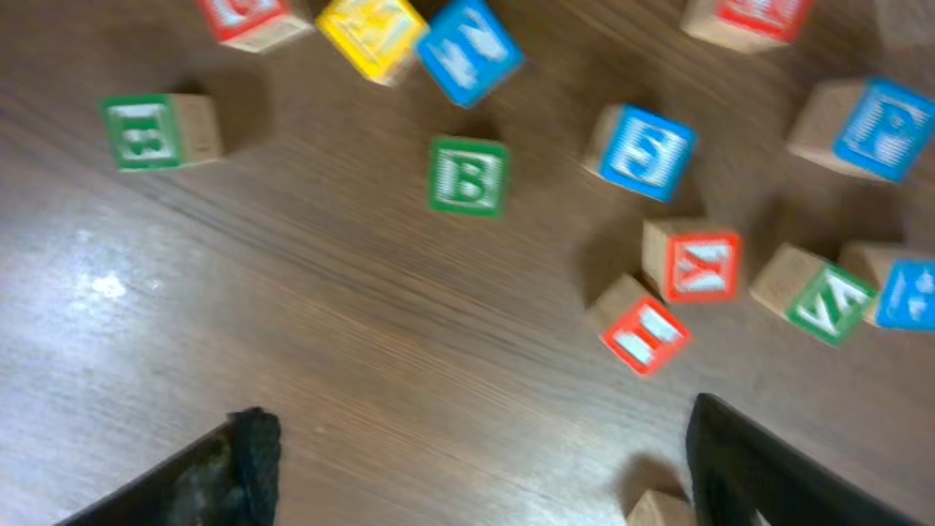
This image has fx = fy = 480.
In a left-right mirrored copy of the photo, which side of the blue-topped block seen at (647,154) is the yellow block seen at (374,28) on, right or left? Right
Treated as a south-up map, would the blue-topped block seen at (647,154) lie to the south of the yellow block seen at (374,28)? No
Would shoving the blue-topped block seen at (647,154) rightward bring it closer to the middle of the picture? No
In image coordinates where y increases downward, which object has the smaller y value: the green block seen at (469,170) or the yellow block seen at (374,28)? The yellow block
